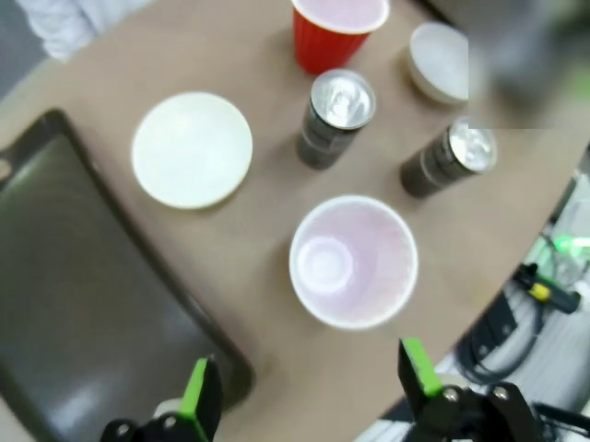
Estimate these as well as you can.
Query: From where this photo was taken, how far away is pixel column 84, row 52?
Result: 33.2 cm
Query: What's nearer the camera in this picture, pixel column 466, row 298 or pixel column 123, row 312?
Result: Pixel column 123, row 312
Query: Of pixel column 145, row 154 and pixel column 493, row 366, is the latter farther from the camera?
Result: Yes
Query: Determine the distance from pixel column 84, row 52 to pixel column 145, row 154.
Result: 21.7 cm
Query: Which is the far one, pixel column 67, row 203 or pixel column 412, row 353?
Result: Pixel column 67, row 203
